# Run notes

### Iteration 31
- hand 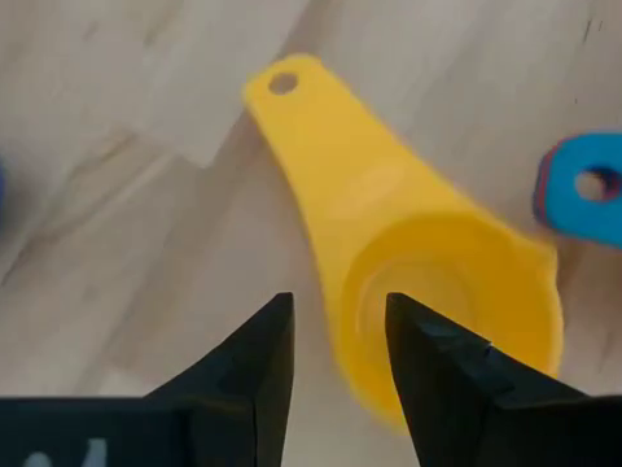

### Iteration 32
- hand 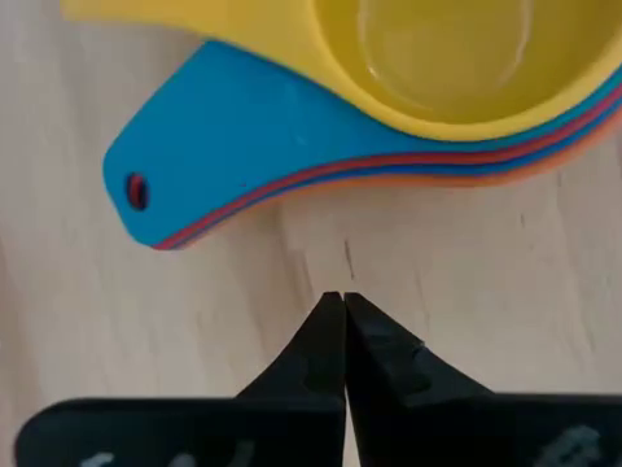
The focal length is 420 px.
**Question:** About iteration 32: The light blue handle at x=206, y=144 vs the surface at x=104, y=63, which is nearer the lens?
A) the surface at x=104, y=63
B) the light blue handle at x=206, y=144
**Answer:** B

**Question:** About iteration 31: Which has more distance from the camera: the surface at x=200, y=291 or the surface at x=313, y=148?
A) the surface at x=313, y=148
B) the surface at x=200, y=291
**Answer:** B

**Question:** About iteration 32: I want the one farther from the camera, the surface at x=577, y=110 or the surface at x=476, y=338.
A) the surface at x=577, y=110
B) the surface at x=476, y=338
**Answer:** B

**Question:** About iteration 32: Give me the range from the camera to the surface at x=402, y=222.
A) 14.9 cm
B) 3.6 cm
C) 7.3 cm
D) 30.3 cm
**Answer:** A

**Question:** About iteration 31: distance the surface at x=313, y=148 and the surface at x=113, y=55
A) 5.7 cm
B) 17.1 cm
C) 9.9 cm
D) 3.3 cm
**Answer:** C

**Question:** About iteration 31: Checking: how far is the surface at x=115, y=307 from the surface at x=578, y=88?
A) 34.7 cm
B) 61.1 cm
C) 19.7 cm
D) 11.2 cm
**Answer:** C

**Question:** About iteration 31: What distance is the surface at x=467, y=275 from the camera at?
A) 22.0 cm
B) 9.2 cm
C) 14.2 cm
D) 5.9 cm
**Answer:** C

